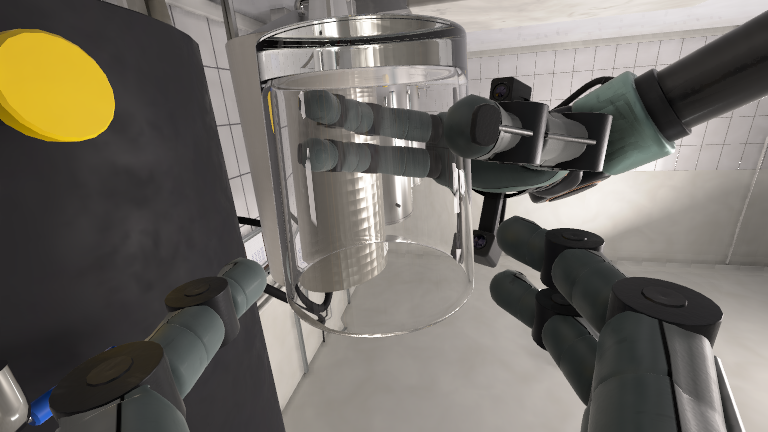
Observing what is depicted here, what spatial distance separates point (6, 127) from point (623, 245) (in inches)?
220.87

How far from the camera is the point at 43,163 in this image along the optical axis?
23.9 cm

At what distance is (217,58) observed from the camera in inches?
71.51

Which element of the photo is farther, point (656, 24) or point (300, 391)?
point (656, 24)

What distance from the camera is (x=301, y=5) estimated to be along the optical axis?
3.992 feet

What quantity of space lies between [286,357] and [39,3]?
2.796 meters

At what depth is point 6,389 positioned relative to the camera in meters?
0.153

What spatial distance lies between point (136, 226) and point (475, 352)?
323.6 cm

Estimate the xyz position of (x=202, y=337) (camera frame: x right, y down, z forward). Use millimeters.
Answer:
(-51, 34, 88)

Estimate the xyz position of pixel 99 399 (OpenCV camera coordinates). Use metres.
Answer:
(-0.057, 0.037, 0.063)

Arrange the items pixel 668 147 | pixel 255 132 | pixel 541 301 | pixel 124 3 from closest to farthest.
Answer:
pixel 541 301 < pixel 668 147 < pixel 124 3 < pixel 255 132

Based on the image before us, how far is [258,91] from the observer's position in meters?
1.082

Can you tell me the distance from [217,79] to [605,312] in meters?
2.174

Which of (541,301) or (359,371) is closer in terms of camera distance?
(541,301)

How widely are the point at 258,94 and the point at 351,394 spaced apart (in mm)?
2513

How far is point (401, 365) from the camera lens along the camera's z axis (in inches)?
115.98

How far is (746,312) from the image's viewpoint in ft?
10.968

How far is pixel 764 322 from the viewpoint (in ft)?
10.458

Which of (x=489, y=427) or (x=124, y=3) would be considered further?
(x=489, y=427)

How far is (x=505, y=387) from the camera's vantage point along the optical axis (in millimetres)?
2653

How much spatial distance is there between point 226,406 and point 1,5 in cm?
45.5

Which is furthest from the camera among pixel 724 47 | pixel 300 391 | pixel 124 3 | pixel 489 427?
pixel 300 391

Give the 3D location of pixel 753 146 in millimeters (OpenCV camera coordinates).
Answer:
(4406, -829, 3757)
